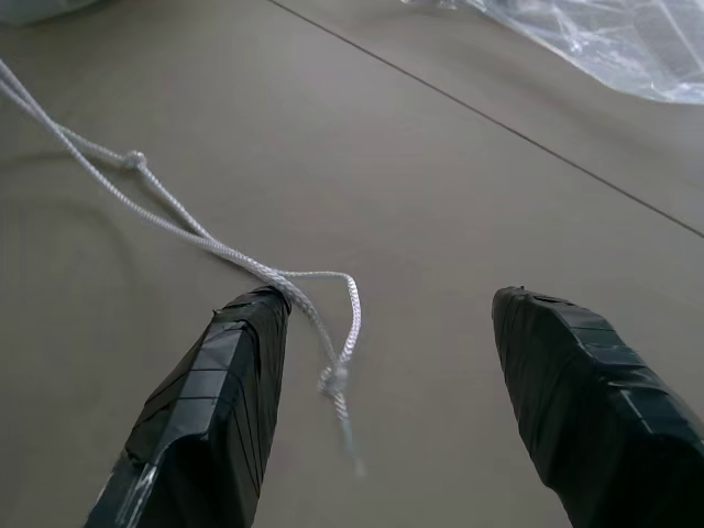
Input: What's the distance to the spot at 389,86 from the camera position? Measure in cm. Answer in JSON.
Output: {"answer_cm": 27.8}
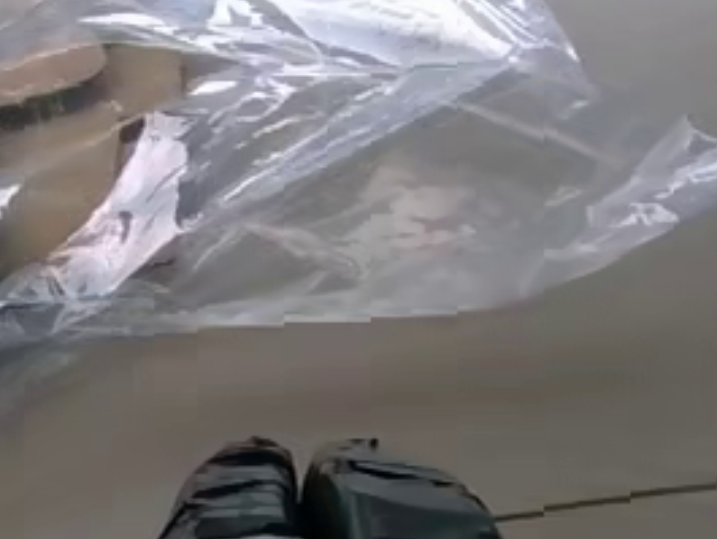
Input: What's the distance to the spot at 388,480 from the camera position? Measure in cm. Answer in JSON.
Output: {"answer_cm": 8.2}
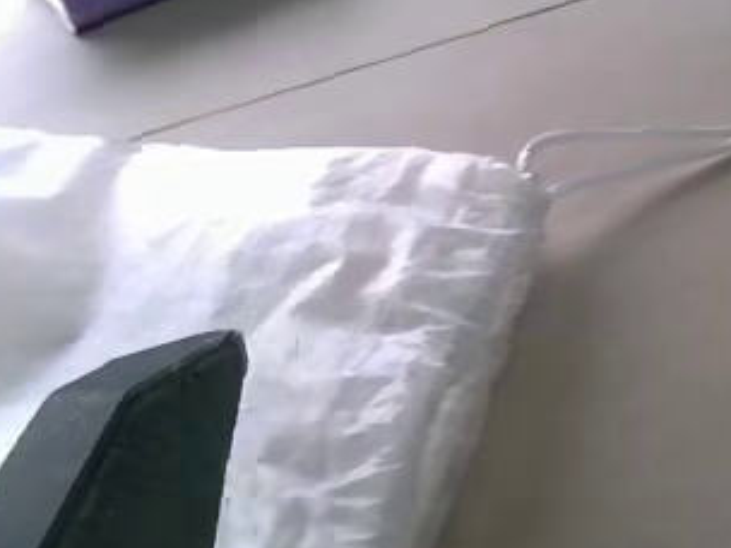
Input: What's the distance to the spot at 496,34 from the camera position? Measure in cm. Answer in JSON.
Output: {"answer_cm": 31.3}
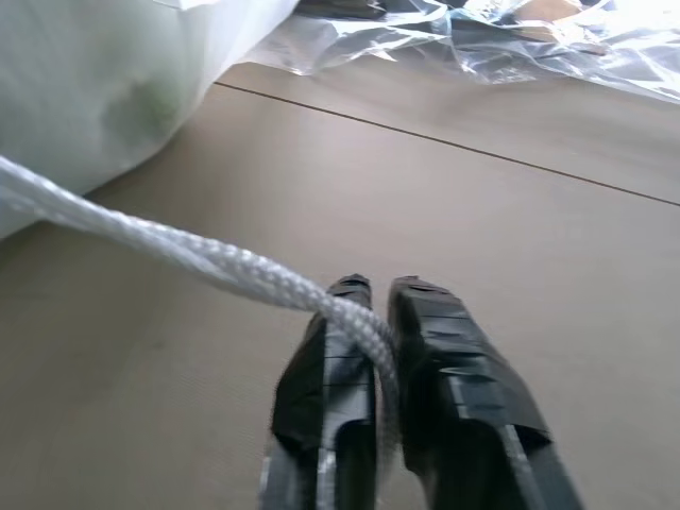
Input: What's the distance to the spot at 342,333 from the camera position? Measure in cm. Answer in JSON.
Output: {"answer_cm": 6.8}
